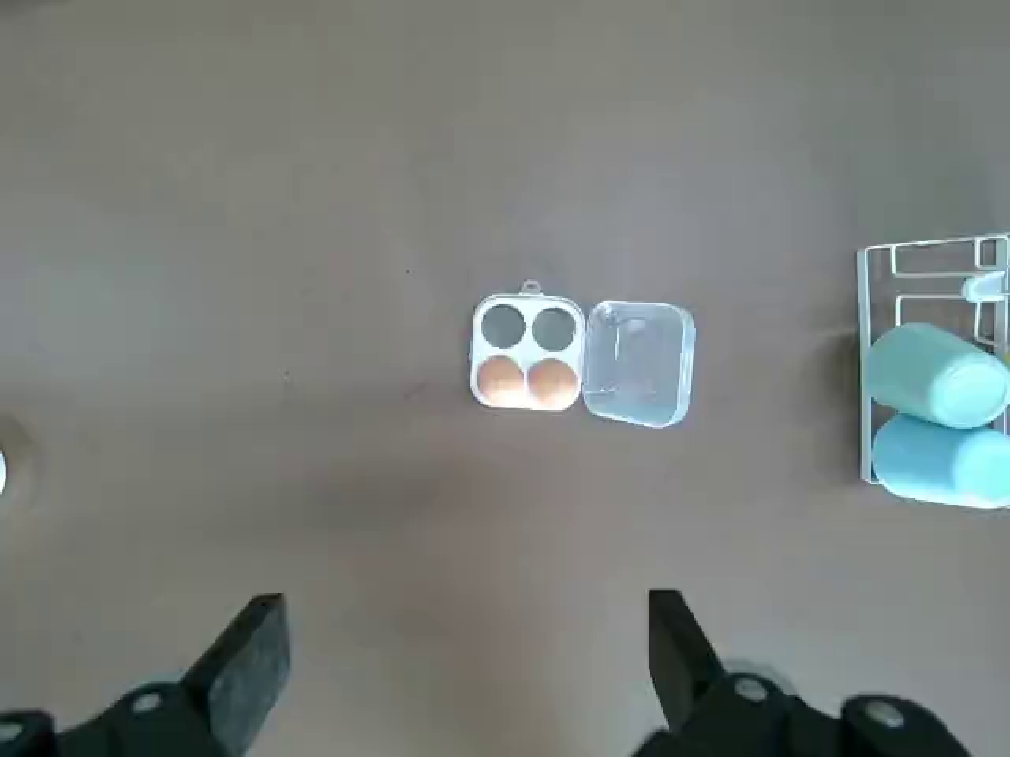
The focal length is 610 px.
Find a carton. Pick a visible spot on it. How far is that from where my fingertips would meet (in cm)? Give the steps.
Where the fingertips would meet: pixel (473, 595), depth ≈ 15.6 cm
Carton: pixel (579, 357), depth ≈ 55.5 cm
Forward = object depth - fingertip depth = 55.5 - 15.6 = 39.9 cm
Right of the fingertips ≈ 7.5 cm
Down from the fingertips ≈ -7.6 cm
Straight-line distance = sqrt(forward^2 + right^2 + down^2) = sqrt(39.9^2 + 7.5^2 + (-7.6)^2) = 41.3 cm
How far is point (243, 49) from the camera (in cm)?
55.9
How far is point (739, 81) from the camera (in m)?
0.555
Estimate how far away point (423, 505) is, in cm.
59.4
